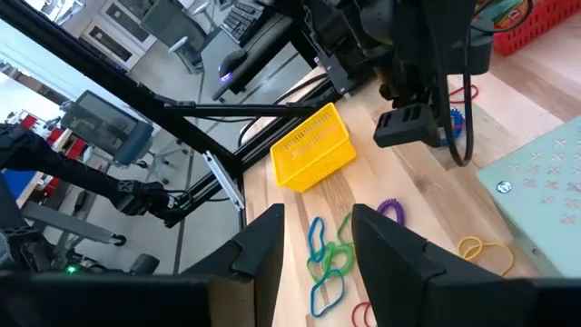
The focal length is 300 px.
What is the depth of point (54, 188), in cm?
339.1
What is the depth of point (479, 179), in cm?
22.8
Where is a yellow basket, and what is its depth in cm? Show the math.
Location: (300, 146)
Edges: (275, 174), (345, 128)
Size in the image = √((345 - 275)² + (174 - 128)²) = 84 px
True size ≈ 15.9 cm
Distance from the camera = focal length · true size / size in the image = 300 · 15.9 / 84 = 56.8 cm
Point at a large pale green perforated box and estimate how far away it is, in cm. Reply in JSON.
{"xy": [531, 181], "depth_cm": 20.5}
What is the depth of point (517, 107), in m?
0.38
